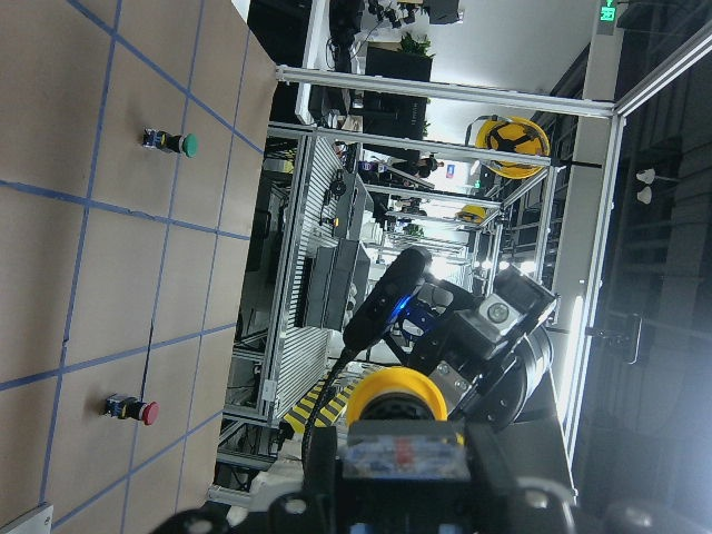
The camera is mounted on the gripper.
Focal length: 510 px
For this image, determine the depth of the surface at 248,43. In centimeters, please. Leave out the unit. 118.7
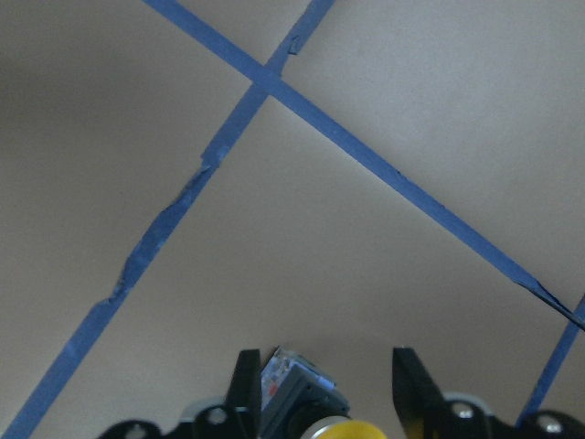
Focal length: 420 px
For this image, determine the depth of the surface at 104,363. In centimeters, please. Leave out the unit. 19.6
